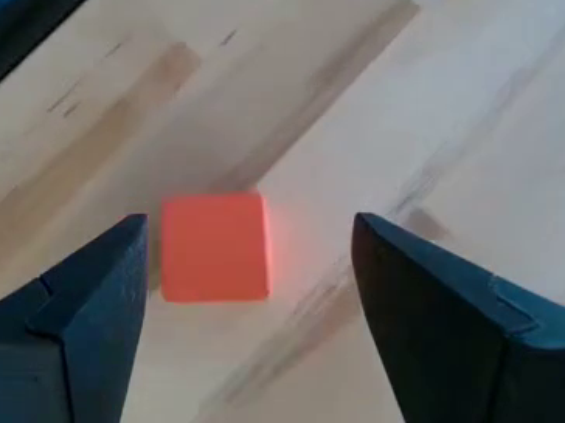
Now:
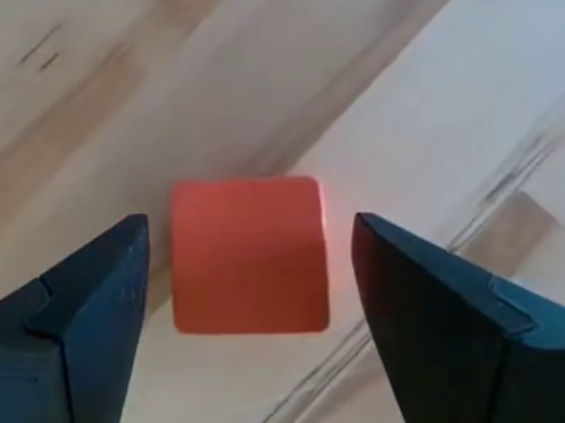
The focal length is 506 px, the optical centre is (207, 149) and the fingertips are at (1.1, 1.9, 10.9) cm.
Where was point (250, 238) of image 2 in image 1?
[218, 233]
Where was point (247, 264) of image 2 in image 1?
[216, 251]
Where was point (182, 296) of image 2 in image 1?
[168, 276]
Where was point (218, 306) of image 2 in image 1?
[195, 281]
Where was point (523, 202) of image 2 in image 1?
[421, 215]
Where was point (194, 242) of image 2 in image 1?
[178, 240]
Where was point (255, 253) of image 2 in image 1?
[221, 244]
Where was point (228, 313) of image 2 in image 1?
[203, 286]
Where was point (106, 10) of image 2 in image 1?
[115, 71]
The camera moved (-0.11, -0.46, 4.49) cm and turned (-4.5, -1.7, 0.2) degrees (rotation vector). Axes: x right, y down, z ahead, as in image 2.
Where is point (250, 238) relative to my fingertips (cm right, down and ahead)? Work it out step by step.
Same point in image 1: (218, 233)
Lens distortion: small
With the camera's turn undone = (218, 233) rotated by (4.5, 1.7, -0.2) degrees = (233, 193)
Parallax in y = 193 - 238 = -45 px
Pixels from centre = 193 - 149 = 44 px
Depth = (focal length * move down - pixels from centre * move ahead) / parallax = (506 * (-0.46) - 44 * 4.49) / (-45) = (-232.76 - 197.56) / (-45) = -430.32 / (-45) = 9.6 cm
Right of the camera = (x - centre x) * depth / focal length = (250 - 207) * 9.6 / 506 = 0.8 cm
Down from the camera = (y - centre y) * depth / focal length = (238 - 149) * 9.6 / 506 = 1.7 cm
Offset = (right, down, depth) - fingertips = (0.8, 1.7, 9.6) - (1.1, 1.9, 10.9) = (-0.3, -0.2, -1.3) cm
Would closing now pinch that exact spot? yes
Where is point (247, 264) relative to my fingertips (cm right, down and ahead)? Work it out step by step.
Same point in image 1: (216, 251)
Lens distortion: small
With the camera's turn undone = (216, 251) rotated by (4.5, 1.7, -0.2) degrees = (231, 210)
Parallax in y = 210 - 264 = -54 px
Pixels from centre = 210 - 149 = 61 px
Depth = (focal length * move down - pixels from centre * move ahead) / parallax = (506 * (-0.46) - 61 * 4.49) / (-54) = (-232.76 - 273.89) / (-54) = -506.65 / (-54) = 9.4 cm
Right of the camera = (x - centre x) * depth / focal length = (247 - 207) * 9.4 / 506 = 0.7 cm
Down from the camera = (y - centre y) * depth / focal length = (264 - 149) * 9.4 / 506 = 2.1 cm
Offset = (right, down, depth) - fingertips = (0.7, 2.1, 9.4) - (1.1, 1.9, 10.9) = (-0.4, 0.2, -1.5) cm
Would closing now pinch that exact spot? yes
